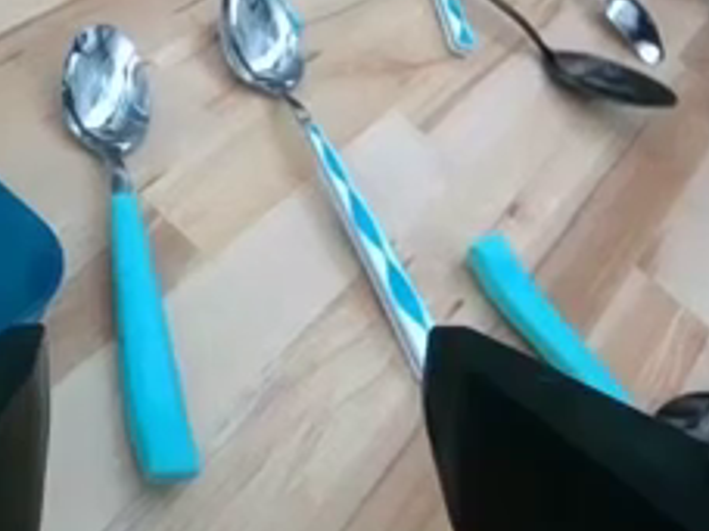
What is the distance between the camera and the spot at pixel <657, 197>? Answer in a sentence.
The camera is separated from the spot at pixel <657, 197> by 54.7 centimeters.
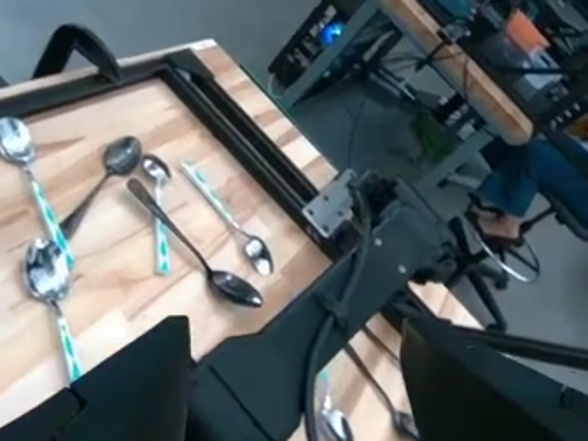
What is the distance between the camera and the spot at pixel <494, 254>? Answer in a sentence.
The camera is separated from the spot at pixel <494, 254> by 270.6 centimeters.
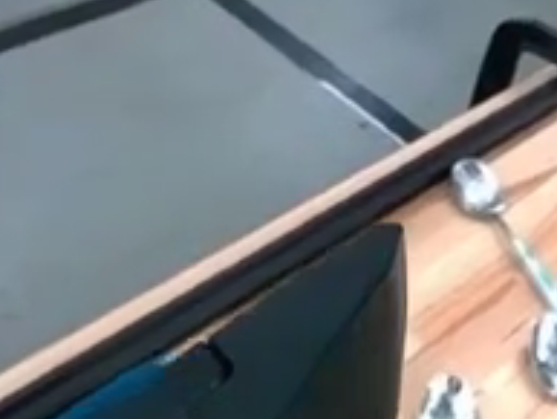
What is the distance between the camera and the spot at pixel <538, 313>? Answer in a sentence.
The camera is separated from the spot at pixel <538, 313> by 62.6 centimeters.
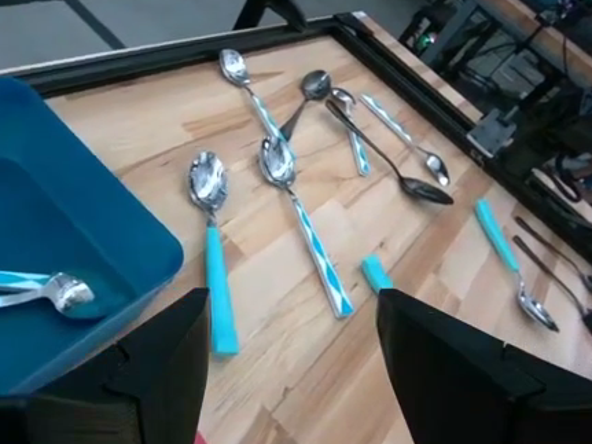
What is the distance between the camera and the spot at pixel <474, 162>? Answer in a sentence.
The camera is separated from the spot at pixel <474, 162> by 71.3 centimeters.
